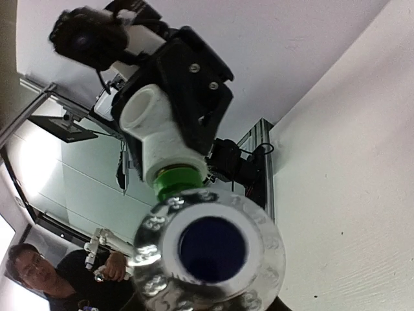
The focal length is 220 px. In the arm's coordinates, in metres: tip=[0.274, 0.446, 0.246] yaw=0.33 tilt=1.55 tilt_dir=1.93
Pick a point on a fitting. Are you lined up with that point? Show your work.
Fitting: pixel (156, 132)
Going straight down, the gripper lands at: (398, 292)
Offset right in the picture ~ 0.024 m, ignoring height (the point only appears left of the landing spot because of the viewpoint)
Offset up in the picture ~ 0.058 m
Picture right, in the arm's axes = (cos(yaw), sin(yaw)) = (cos(0.33), sin(0.33)) = (0.946, 0.324)
Picture up, in the arm's axes = (-sin(yaw), cos(yaw)) = (-0.324, 0.946)
Move = offset right * picture right + offset up * picture up = 0.024 * (0.946, 0.324) + 0.058 * (-0.324, 0.946) = (0.004, 0.063) m
Goal = tip + move = (0.274, 0.446) + (0.004, 0.063) = (0.278, 0.509) m
Distance to move = sqrt(0.004**2 + 0.063**2) = 0.063 m
Lined up (within 0.02 m)? 0.063 >= 0.02, so no
